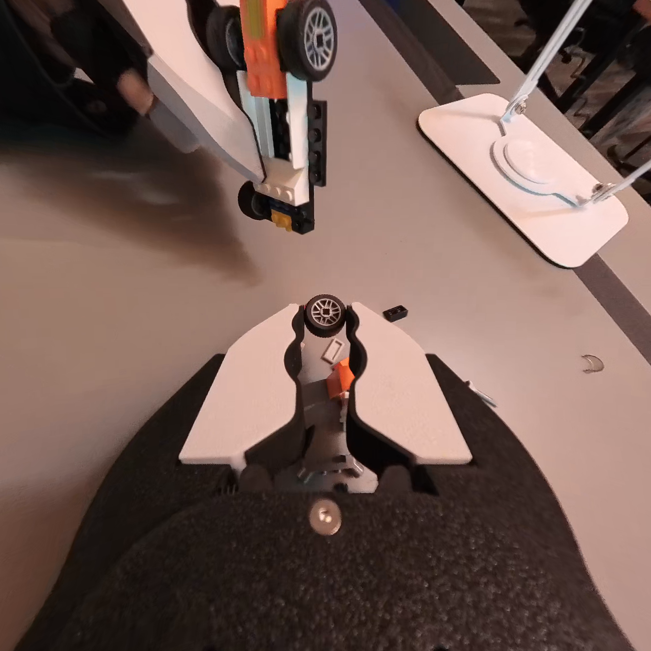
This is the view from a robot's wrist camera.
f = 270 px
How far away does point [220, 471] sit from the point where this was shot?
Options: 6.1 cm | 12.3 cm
6.1 cm
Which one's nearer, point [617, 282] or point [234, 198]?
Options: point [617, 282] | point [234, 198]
point [234, 198]
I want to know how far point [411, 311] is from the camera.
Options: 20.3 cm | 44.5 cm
20.3 cm
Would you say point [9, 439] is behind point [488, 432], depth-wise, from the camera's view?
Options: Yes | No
Yes
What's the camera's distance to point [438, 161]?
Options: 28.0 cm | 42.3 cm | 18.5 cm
28.0 cm
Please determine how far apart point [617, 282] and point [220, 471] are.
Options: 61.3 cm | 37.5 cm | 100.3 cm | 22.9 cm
37.5 cm
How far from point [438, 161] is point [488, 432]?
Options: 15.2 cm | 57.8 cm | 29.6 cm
29.6 cm
